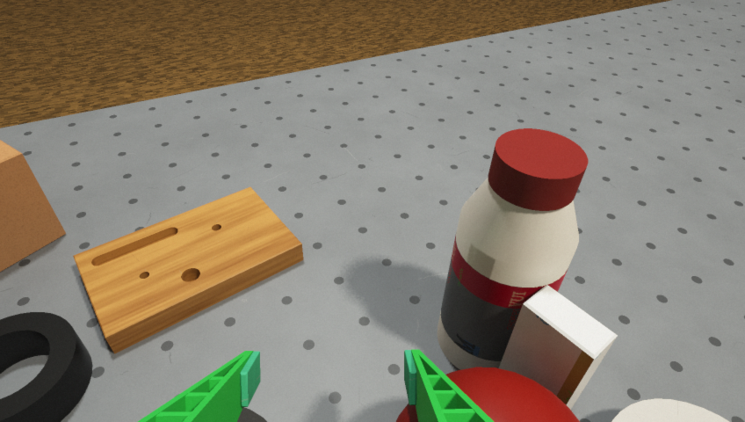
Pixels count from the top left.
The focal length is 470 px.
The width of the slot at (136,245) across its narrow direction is 0.7 cm.
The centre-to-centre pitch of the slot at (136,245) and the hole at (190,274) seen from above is 3.9 cm.
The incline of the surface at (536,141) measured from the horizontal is 0 deg.
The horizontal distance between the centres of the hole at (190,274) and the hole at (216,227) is 3.5 cm.
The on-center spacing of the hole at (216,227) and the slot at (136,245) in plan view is 4.1 cm.
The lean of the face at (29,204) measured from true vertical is 0 deg.
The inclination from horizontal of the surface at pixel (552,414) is 25 deg.
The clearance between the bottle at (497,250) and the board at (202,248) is 8.1 cm.
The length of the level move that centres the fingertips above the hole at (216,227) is 13.1 cm.
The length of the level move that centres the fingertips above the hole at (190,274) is 10.6 cm.
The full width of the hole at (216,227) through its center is 0.5 cm.
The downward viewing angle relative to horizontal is 41 deg.
